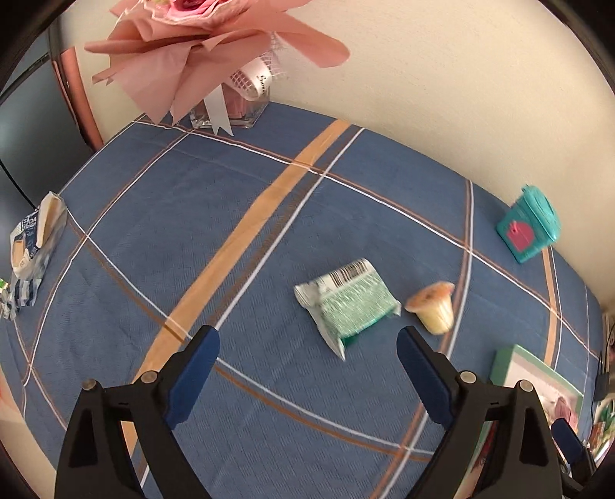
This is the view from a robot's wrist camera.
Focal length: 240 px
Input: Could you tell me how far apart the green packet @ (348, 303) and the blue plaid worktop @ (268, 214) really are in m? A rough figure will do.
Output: 0.12 meters
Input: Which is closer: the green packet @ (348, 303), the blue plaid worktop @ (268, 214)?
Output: the green packet
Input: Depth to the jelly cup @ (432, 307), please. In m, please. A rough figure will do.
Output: 0.17 meters
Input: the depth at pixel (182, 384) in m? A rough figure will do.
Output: 0.07 meters
